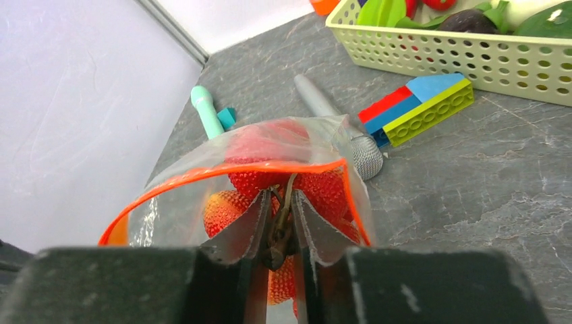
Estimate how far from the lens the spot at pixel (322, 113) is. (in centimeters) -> Around 39.0 cm.
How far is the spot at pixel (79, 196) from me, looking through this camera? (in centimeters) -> Its depth is about 59.8 cm.
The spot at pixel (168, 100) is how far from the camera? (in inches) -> Roughly 30.6 in from the viewpoint.
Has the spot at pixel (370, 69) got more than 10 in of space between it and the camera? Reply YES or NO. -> YES
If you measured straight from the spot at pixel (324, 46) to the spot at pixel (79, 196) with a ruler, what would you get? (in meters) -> About 0.574 m.
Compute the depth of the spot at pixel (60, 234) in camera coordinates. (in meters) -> 0.568 m from the camera.
